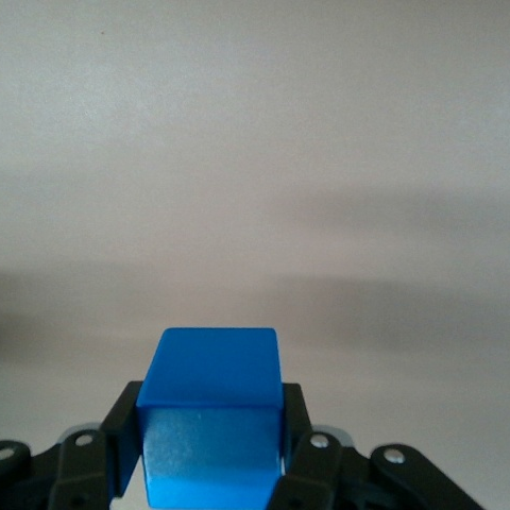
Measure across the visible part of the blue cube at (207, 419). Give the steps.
Actual size ≈ 4.6 cm
Edges: (139, 419), (282, 419)
Apparent size = 282 - 139 = 143 px
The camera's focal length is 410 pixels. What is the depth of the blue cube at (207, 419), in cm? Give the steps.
Depth = focal length × actual size / apparent size = 410 × 4.6 / 143 = 13.2 cm
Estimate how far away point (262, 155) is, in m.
0.330
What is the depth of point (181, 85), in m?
0.321
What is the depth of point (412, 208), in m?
0.330
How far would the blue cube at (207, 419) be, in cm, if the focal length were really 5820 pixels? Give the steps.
Depth = focal length × actual size / apparent size = 5820 × 4.6 / 143 = 187.2 cm
